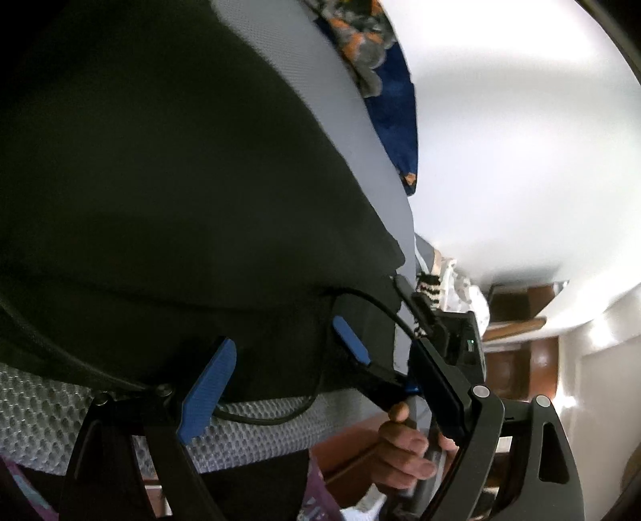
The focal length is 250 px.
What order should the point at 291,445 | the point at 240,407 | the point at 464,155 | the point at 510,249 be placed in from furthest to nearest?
1. the point at 510,249
2. the point at 464,155
3. the point at 291,445
4. the point at 240,407

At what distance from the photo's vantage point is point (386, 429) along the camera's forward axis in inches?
6.74

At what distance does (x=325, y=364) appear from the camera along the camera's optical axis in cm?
21.6

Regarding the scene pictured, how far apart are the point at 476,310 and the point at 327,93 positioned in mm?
1329

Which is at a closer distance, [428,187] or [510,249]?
[428,187]

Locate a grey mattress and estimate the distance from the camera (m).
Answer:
(337,96), 0.305 m

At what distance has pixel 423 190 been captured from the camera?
2.495 feet

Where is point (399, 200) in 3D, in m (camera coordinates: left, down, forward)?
(-0.201, -0.180, 0.595)

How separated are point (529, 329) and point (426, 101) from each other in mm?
2361

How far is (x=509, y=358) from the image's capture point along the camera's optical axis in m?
3.04

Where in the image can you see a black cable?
(386, 308)

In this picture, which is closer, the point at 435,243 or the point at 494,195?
the point at 494,195

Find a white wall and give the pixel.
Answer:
[521, 140]

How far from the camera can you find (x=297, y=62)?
214mm

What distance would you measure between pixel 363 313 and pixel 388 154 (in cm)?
42.6

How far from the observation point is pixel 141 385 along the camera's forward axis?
81mm

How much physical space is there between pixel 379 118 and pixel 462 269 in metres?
1.02

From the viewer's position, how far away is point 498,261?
3.345 feet

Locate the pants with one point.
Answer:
(168, 192)

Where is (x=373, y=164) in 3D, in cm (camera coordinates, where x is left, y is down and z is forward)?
(-9.6, -19.6, 41.9)

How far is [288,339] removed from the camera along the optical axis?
177 millimetres
